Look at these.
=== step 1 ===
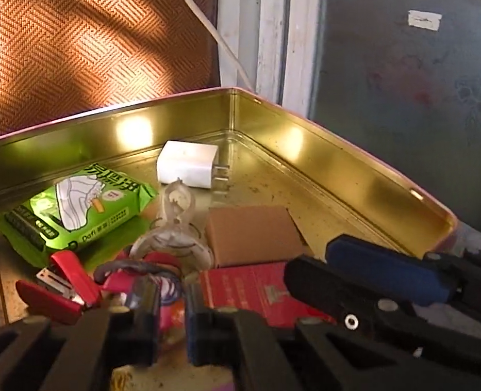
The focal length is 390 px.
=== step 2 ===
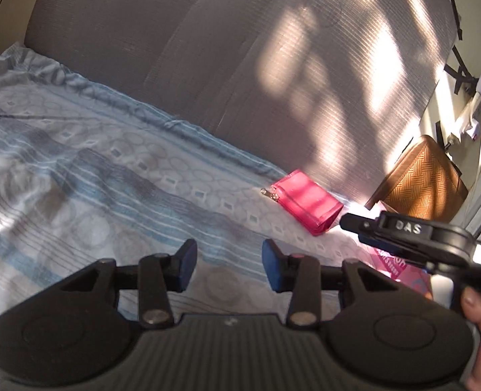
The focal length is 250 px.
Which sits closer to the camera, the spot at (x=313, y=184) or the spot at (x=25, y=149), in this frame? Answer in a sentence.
The spot at (x=25, y=149) is the nearer one.

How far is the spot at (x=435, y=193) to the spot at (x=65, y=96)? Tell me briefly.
About 732 millimetres, straight-line.

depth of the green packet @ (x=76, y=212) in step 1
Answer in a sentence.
It's about 271 millimetres away.

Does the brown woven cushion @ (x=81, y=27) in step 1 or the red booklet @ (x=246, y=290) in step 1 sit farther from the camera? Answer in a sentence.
The brown woven cushion, it's more distant.

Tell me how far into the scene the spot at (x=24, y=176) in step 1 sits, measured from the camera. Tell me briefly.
About 322 millimetres.

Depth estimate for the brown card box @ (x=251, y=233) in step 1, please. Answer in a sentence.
It's 244 millimetres away.

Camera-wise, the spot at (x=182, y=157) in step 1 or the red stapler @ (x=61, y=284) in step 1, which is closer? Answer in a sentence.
The red stapler @ (x=61, y=284) in step 1 is closer.

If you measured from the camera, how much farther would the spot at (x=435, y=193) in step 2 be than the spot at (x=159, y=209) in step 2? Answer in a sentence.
The spot at (x=435, y=193) in step 2 is 250 millimetres farther back.

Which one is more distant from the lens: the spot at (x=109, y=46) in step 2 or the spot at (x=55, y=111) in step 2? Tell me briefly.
The spot at (x=109, y=46) in step 2, by depth.

